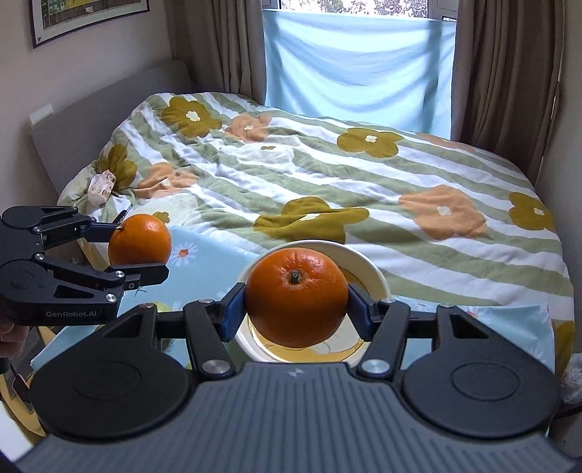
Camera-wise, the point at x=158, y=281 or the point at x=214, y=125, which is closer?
the point at x=158, y=281
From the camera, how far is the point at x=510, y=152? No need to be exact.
approximately 103 cm
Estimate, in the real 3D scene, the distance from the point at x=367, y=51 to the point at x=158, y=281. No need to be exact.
approximately 151 cm
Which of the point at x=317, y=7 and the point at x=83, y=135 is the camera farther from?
the point at x=317, y=7
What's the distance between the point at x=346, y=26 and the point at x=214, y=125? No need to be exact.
approximately 90 cm
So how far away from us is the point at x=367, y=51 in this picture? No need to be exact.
approximately 122 cm
